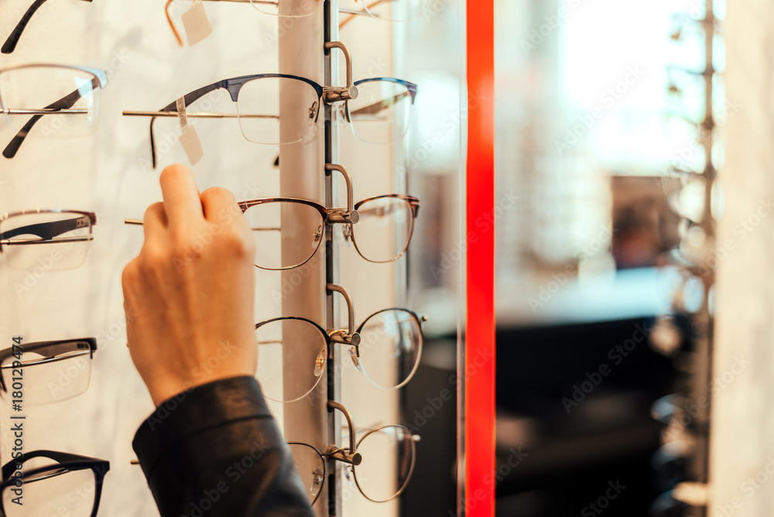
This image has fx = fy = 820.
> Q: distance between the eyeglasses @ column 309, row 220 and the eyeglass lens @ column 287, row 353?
8.0 centimetres.
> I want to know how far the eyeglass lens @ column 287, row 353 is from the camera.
48.3 centimetres.
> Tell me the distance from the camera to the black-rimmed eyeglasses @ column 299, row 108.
46.9 centimetres.
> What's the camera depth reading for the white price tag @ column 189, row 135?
46.5 centimetres.
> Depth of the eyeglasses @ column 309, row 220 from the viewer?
47.2 centimetres.
